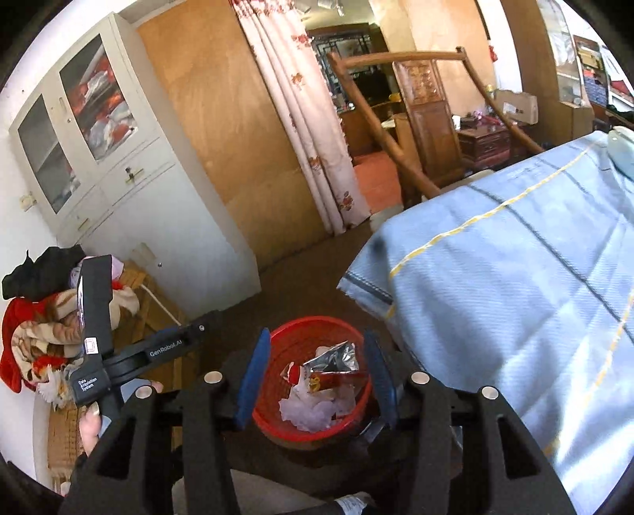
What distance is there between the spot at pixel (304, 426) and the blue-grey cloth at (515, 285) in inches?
Just about 14.9 inches.

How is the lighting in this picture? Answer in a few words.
Bright on the right, darker near the floor.

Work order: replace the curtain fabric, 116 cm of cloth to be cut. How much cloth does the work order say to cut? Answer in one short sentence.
The work order says to cut 116 cm of cloth.

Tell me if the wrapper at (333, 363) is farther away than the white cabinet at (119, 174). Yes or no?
no

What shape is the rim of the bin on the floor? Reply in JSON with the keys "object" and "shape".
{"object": "bin rim", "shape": "round"}

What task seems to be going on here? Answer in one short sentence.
A gripper seems to be putting rubbish into a bin or picking it up from there.

